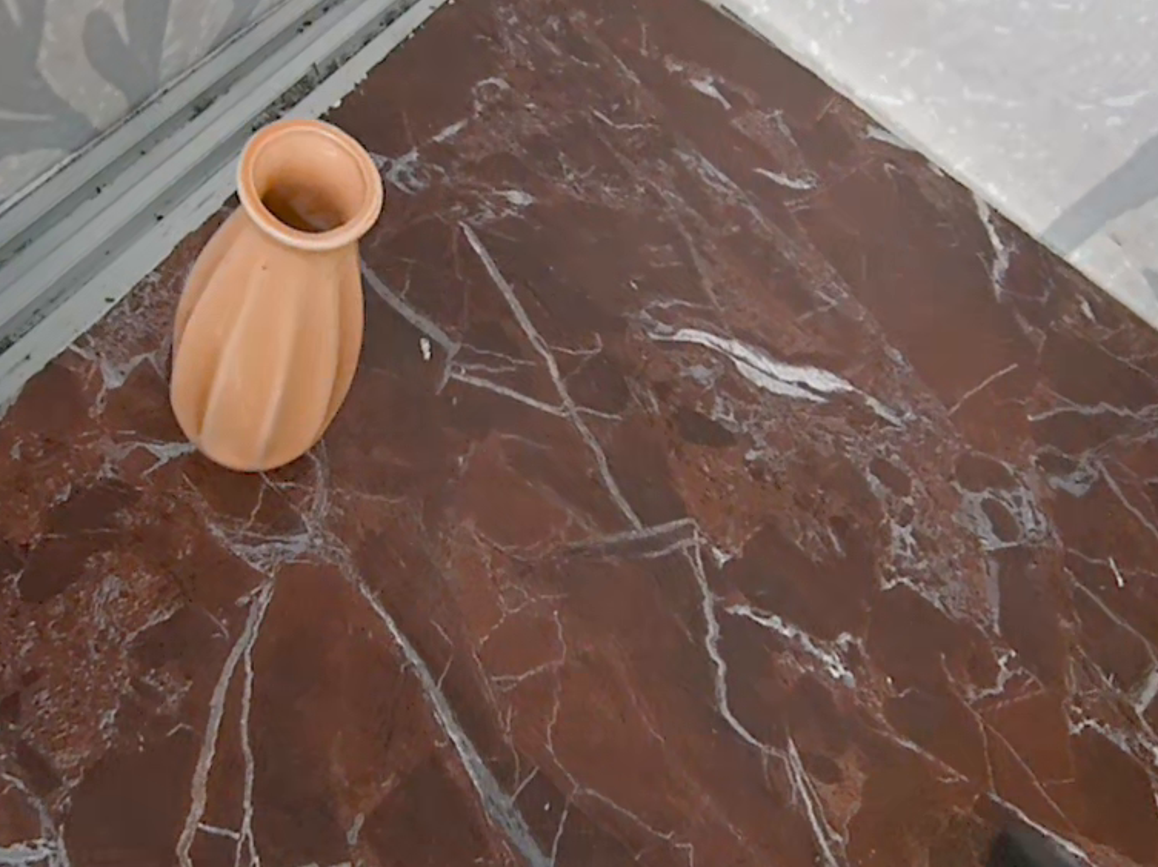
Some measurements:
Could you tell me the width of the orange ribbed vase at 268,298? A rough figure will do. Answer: 5 centimeters.
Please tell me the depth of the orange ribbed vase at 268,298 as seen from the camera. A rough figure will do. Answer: 28 centimeters.
